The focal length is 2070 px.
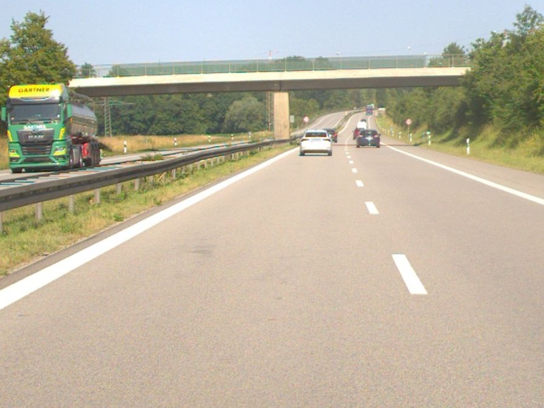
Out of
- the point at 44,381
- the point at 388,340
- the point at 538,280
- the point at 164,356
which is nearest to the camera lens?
the point at 44,381

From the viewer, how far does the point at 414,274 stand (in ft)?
69.2

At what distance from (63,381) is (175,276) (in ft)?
27.6

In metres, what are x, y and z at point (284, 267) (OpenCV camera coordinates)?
(0.13, 0.67, 22.10)

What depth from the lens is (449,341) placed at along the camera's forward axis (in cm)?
1461

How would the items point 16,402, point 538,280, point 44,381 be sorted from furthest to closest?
point 538,280
point 44,381
point 16,402

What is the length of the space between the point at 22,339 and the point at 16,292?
12.9 feet

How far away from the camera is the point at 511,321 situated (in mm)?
16194

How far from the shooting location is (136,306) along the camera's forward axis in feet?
56.9

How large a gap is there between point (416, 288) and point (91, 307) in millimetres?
3427

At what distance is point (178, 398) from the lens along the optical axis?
1157cm

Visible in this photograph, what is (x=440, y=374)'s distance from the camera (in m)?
12.7

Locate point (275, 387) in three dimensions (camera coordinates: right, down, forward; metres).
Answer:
(0.02, 1.06, 12.07)

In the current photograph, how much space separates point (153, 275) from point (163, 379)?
8503 mm

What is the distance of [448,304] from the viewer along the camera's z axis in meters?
17.6

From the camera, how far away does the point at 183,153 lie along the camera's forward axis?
187 feet

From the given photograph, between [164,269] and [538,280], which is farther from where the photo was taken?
[164,269]

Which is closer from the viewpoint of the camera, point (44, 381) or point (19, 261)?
point (44, 381)

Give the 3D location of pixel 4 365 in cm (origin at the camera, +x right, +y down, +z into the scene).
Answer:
(-168, 101, 1320)

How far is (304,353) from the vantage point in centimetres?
1391

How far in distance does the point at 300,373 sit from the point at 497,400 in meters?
1.54

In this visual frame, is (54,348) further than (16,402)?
Yes

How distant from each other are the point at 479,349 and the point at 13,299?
5381 mm
